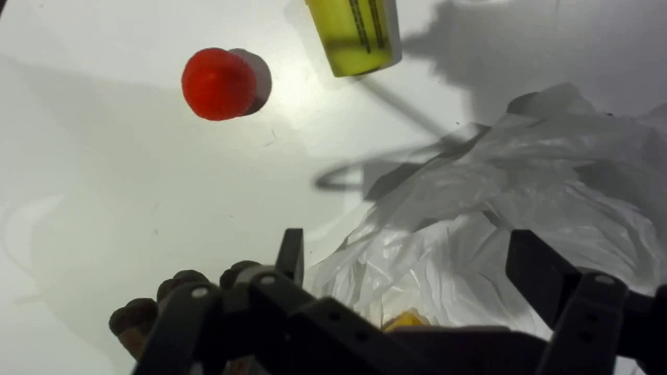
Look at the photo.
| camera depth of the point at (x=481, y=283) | 279 millimetres. |
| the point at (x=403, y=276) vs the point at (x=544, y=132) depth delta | 89 millimetres. |
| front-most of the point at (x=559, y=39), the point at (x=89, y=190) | The point at (x=559, y=39). |
